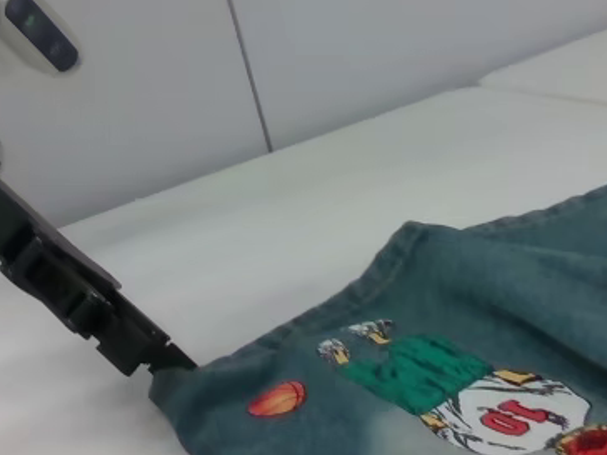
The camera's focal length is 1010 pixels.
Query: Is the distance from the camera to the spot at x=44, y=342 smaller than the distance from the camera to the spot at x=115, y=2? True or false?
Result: True.
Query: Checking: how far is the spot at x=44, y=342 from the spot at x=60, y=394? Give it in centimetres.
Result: 8.2 cm.
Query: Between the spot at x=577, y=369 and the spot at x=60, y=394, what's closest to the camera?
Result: The spot at x=577, y=369.
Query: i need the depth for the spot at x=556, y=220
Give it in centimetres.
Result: 57.6 cm.
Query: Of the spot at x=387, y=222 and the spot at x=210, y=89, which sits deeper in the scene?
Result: The spot at x=210, y=89.
